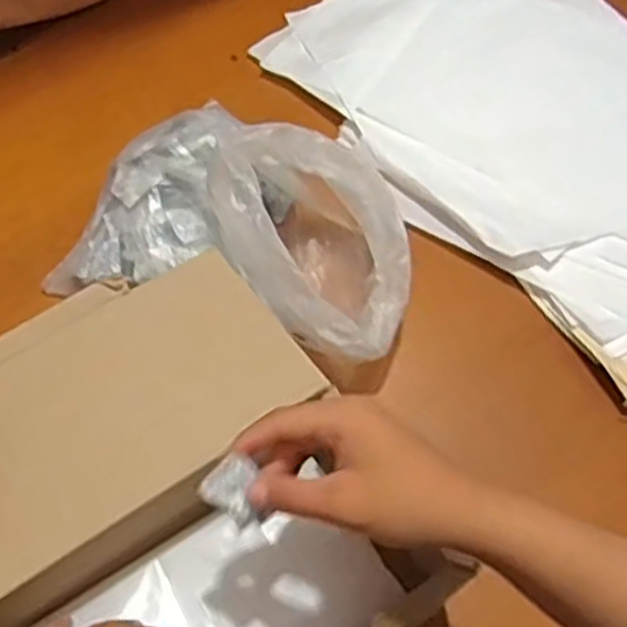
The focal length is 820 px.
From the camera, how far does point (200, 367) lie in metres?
0.542

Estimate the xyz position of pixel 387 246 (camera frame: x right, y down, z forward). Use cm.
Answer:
(5.3, -5.1, 61.8)

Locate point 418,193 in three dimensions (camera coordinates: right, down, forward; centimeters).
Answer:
(8.5, -10.1, 69.5)

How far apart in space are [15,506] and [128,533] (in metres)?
0.081

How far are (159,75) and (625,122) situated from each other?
1.381ft

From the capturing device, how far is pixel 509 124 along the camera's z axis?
74.1 centimetres

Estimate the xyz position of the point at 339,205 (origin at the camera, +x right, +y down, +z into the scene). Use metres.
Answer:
(0.019, -0.085, 0.647)

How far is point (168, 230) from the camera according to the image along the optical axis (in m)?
0.625

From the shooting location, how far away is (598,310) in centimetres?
64.9

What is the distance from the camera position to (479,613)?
559 mm

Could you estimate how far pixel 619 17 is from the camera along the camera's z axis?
2.654 feet

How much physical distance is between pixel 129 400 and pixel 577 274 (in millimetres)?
363

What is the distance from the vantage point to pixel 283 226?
68.6cm

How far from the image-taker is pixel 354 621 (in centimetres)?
52.6

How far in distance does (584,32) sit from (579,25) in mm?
10

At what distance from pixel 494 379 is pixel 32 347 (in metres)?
0.338

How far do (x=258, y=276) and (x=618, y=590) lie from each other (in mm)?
307

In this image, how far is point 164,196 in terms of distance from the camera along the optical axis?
62.8 cm
